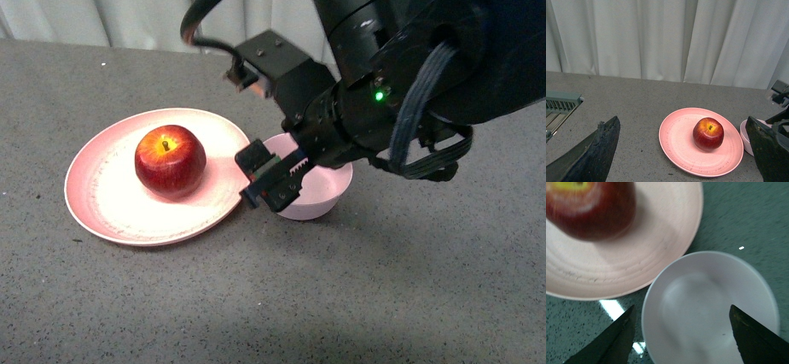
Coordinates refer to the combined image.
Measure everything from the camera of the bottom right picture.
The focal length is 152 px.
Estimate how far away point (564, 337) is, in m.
0.16
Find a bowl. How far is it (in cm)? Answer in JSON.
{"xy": [660, 281], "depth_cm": 13.2}
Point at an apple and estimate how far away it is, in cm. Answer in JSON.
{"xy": [591, 208], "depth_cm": 11.3}
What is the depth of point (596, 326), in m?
0.17
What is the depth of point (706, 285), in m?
0.17
